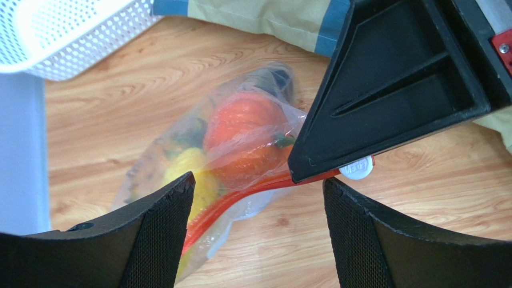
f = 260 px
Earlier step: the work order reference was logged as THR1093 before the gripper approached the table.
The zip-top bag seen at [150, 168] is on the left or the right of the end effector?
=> left
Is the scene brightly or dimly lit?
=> Brightly lit
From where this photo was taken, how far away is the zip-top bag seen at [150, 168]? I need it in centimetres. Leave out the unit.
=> 38.2
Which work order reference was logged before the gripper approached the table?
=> The work order reference logged was THR1093.
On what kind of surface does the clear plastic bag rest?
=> A light wooden surface
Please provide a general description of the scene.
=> A black gripper is positioned over a clear plastic bag with a red edge, which contains rounded red and yellow items. The bag lies on a light wooden surface. A white perforated basket and a pale fabric item with a blue-grey edge are visible near the top of the view.
